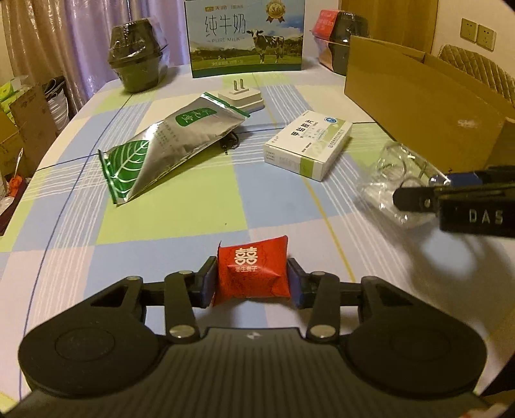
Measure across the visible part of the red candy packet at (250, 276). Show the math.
Real span: about 3.3 cm
Edges: (247, 244), (253, 297)
Apparent span = sqrt((253 - 247)^2 + (297 - 244)^2) = 53 px
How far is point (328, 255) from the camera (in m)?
0.18
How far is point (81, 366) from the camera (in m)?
0.04
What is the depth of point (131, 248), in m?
0.19
